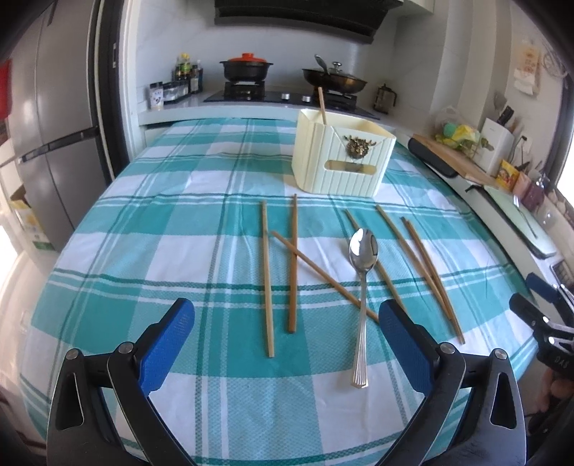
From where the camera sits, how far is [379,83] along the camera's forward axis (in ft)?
3.476

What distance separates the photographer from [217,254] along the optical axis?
253 millimetres

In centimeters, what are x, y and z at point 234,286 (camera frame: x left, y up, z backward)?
(5.3, -5.1, -22.4)

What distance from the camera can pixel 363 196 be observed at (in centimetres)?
39.0

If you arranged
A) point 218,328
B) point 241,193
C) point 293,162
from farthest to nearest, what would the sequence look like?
point 293,162 → point 241,193 → point 218,328

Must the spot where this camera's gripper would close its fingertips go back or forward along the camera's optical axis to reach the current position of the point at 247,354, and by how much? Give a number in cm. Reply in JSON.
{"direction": "forward", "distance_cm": 4.2}

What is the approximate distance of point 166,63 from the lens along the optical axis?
70.3 centimetres

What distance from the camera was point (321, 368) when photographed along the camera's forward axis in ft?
0.551

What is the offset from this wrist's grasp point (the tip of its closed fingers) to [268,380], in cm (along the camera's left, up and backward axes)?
(1.4, -8.4, -2.6)

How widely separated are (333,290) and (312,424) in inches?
5.63

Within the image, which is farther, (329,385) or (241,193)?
(241,193)

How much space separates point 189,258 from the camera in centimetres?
24.2

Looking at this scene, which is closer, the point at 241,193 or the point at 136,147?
the point at 241,193

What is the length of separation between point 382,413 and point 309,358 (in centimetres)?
8.8

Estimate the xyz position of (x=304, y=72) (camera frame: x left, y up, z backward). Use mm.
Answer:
(-92, 776, -833)

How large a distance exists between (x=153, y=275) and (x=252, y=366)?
0.148 meters

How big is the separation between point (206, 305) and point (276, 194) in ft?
0.723

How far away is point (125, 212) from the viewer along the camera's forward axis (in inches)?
11.36

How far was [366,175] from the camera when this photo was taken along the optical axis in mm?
359

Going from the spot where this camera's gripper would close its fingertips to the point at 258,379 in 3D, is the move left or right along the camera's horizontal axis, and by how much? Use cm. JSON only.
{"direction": "left", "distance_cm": 2.2}

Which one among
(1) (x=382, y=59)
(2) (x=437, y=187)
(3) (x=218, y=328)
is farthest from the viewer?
(1) (x=382, y=59)

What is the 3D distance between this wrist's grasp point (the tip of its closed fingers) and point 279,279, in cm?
10.8

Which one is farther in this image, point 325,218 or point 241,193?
point 241,193

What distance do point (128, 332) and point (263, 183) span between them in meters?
0.310

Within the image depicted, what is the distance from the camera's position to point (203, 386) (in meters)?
0.143

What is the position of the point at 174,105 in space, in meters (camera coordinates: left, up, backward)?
(0.438, 0.522, -0.684)

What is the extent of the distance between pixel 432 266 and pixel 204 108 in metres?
0.801
